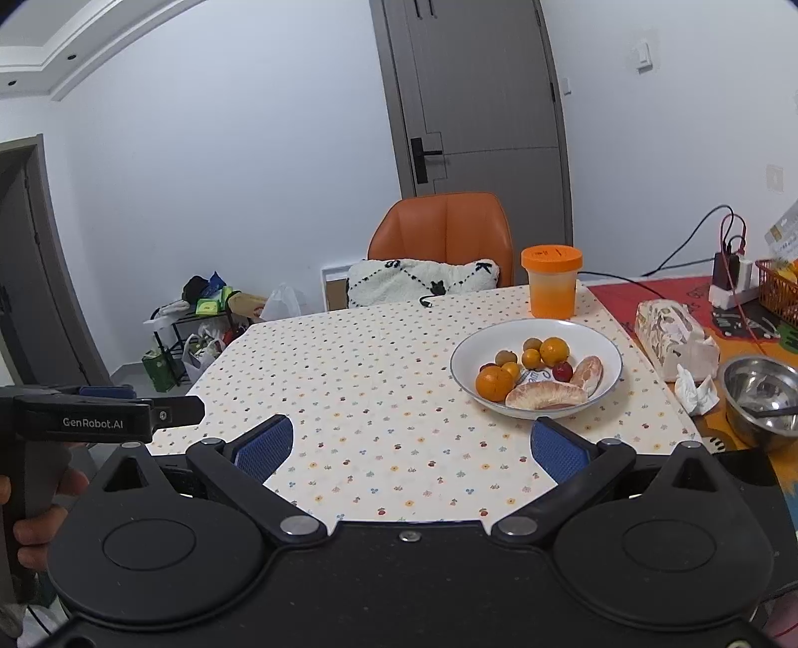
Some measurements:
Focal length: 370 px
Considering the gripper fingers open to 1.9 centimeters, is the small orange at <494, 383> too wide to fit between them? Return a boolean.
True
Should the orange-lidded cup at <552, 266> go down or up in the frame in order to reach the small orange at <494, 383>?
Down.
With the wrist camera held in place, toward which side should the orange-lidded cup at <552, 266> be moved to centre it horizontally in the image?
Left.
How do I get the orange-lidded cup at <552, 266> to the location of the white plate at <480, 347>? Answer in camera directions: left/right, up/down, forward/back.
12.2 centimeters to the left, 11.9 centimeters down, 4.3 centimeters back.
